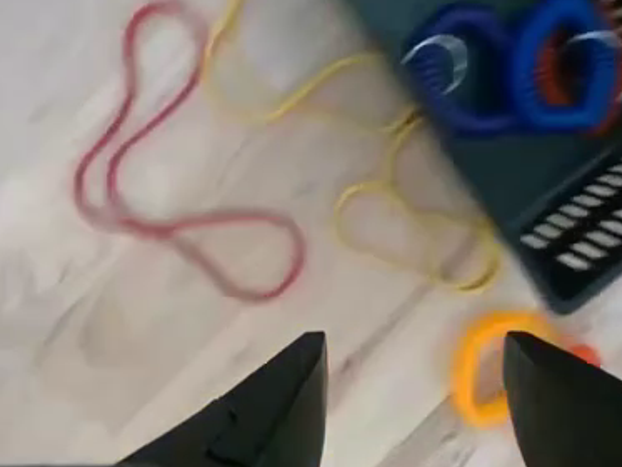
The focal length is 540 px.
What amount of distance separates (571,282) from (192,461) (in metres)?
0.154

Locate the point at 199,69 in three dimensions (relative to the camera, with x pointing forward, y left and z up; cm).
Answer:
(20.1, 3.9, 5.9)

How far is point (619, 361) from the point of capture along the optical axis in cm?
23.8

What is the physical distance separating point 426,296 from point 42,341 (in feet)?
0.494

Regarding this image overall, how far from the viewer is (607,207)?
0.195 metres

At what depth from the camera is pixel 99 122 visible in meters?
0.201

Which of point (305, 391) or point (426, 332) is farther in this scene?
point (426, 332)

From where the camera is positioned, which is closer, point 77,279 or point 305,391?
point 305,391

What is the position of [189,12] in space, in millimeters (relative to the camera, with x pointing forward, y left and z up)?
(198, 42, 78)

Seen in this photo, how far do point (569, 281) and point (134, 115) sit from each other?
164 mm

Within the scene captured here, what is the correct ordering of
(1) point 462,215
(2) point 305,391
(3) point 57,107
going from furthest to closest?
(1) point 462,215 → (3) point 57,107 → (2) point 305,391

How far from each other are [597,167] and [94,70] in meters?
0.198

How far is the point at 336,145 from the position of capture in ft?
0.689

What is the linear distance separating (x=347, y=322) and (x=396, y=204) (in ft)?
0.173

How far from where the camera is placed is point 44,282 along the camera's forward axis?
209mm

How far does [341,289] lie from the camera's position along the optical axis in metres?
0.220

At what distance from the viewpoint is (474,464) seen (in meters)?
0.240

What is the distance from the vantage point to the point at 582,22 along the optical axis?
0.641ft

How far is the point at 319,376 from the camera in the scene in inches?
3.48

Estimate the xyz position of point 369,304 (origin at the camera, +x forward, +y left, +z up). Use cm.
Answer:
(22.2, -2.5, -2.9)

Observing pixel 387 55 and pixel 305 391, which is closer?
pixel 305 391

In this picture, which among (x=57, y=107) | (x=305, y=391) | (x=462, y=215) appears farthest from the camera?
(x=462, y=215)

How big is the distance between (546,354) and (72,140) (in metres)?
0.176
